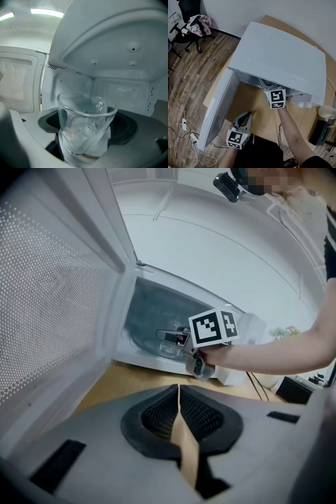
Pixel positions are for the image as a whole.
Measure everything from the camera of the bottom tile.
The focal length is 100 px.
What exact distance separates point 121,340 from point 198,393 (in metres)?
0.23

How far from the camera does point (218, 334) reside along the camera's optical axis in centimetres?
16.1

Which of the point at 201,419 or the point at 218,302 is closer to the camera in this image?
the point at 201,419

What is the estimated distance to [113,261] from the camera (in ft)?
0.38

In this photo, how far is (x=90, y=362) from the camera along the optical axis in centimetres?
14.8

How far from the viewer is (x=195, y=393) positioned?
0.08 metres

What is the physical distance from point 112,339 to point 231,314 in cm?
26.1

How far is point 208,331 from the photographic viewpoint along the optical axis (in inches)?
6.79

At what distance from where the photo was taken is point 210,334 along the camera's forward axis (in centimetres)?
17.1

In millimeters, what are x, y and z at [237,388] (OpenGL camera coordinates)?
(253, -197, -287)

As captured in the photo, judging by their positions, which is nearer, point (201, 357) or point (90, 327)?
point (90, 327)

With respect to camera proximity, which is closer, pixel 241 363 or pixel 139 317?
pixel 241 363

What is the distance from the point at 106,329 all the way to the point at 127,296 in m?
0.08

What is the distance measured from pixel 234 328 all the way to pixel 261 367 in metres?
0.10

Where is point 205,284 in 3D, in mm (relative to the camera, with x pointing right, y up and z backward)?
(229, 327, -546)

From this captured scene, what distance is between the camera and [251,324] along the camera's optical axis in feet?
0.77

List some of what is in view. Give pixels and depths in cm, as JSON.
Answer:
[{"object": "cup", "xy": [165, 334], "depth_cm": 25.3}]

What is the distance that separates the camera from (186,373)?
0.911 feet
